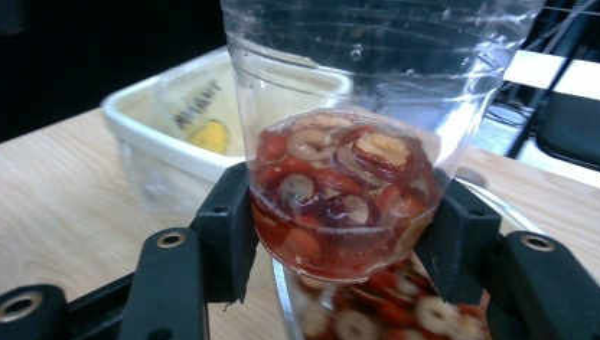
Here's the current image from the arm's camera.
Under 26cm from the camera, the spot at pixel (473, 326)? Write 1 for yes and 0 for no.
1
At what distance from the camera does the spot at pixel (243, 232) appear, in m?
Looking through the camera, the spot at pixel (243, 232) is about 0.078m away.
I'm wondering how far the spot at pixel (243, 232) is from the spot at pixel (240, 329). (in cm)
Going straight from the spot at pixel (240, 329) to the spot at pixel (243, 232) covers 20.8cm.
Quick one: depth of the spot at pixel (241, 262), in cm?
The estimated depth of the spot at pixel (241, 262) from the camera is 7.7cm.
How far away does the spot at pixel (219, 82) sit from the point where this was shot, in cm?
Along the camera's viewing axis, the spot at pixel (219, 82) is 33.2cm out.
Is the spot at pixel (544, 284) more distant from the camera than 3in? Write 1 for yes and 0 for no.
0
